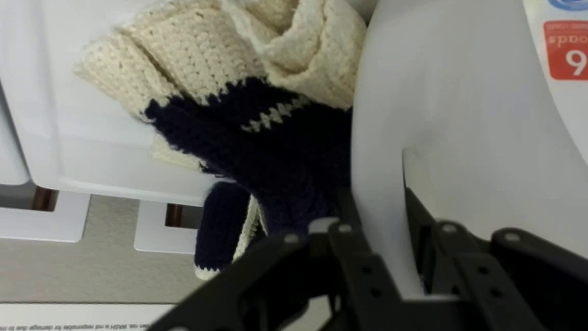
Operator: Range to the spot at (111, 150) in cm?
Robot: 39.7
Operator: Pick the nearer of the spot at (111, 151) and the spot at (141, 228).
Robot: spot at (111, 151)
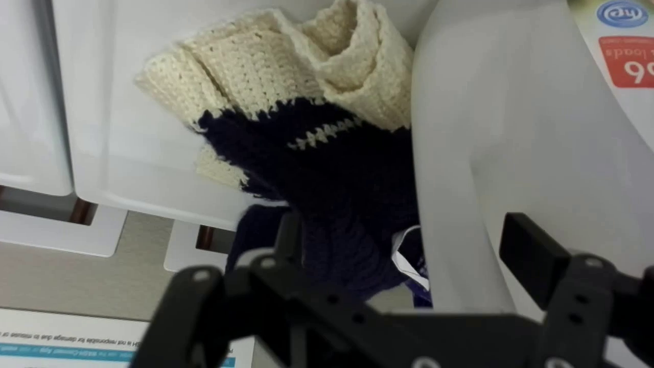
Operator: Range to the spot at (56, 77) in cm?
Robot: 29.8
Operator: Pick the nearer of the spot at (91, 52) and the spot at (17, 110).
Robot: spot at (91, 52)
